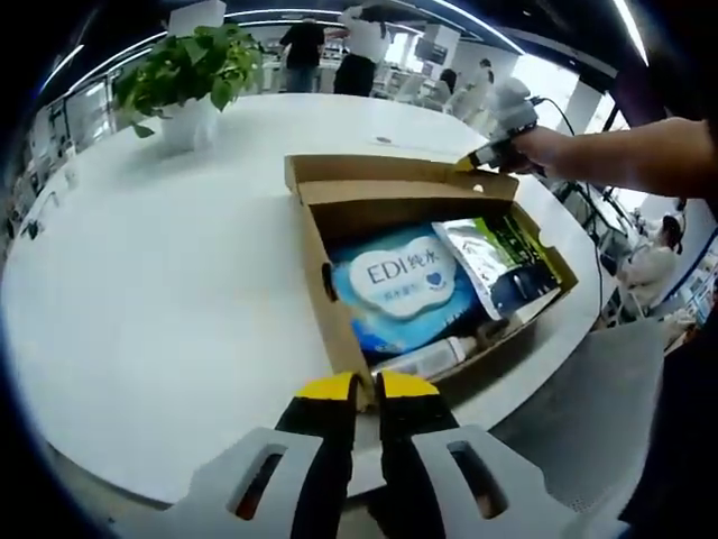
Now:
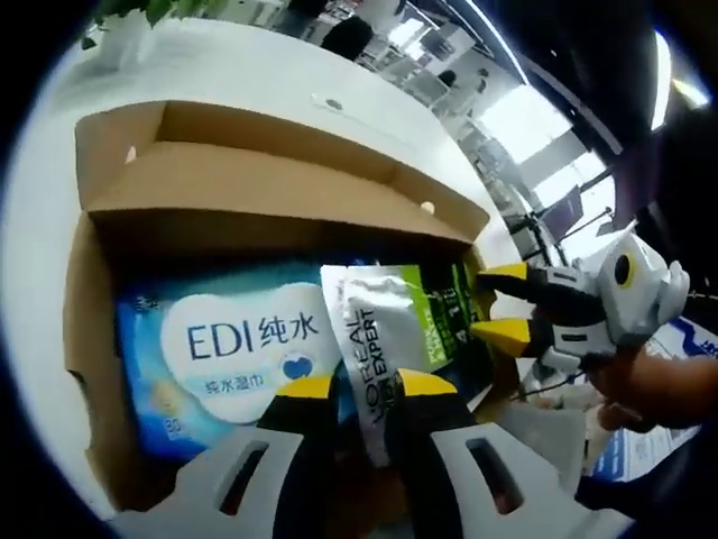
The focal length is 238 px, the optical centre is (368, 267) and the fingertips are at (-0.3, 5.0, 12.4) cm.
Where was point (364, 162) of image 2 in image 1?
[425, 170]
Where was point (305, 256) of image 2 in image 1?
[417, 223]
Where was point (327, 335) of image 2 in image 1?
[444, 259]
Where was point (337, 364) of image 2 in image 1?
[454, 273]
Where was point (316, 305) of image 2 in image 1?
[434, 246]
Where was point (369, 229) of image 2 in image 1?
[449, 199]
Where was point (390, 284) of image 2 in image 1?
[470, 228]
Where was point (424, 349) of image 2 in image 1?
[501, 258]
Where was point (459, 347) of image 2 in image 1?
[523, 259]
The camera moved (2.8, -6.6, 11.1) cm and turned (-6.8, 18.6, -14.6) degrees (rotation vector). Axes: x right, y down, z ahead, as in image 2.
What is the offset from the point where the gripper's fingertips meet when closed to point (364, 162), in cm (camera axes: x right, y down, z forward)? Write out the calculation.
Match in image 1: (425, 170)
Lens distortion: too large to triangulate
Estimated depth ≈ 27.1 cm
Right of the camera ≈ -0.5 cm
Down from the camera ≈ -12.9 cm
Offset = (right, down, depth) - fingertips = (-0.5, -12.9, 27.1) - (-0.3, 5.0, 12.4) = (-0.2, -17.9, 14.7) cm
Would the fingertips close on that exact spot? no
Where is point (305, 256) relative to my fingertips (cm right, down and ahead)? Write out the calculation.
Match in image 1: (417, 223)
Lens distortion: small
Without the rotation = (417, 223) rotated by (6.8, -18.6, 14.6) degrees = (353, 198)
Disparity in y = 198 - 256 = -58 px
Pixels from centre = 198 - 267 = -69 px
Depth = (focal length × move down - pixels from centre × move ahead) / disparity = (238 × (-6.6) - (-69) × 11.1) / (-58) = (-1570.8 - (-765.9)) / (-58) = -804.9 / (-58) = 13.9 cm
Right of the camera = (x - centre x) × depth / focal length = (305 - 368) × 13.9 / 238 = -3.7 cm
Down from the camera = (y - centre y) × depth / focal length = (256 - 267) × 13.9 / 238 = -0.6 cm
Offset = (right, down, depth) - fingertips = (-3.7, -0.6, 13.9) - (-0.3, 5.0, 12.4) = (-3.4, -5.6, 1.5) cm
Would the fingertips close on that exact spot? no
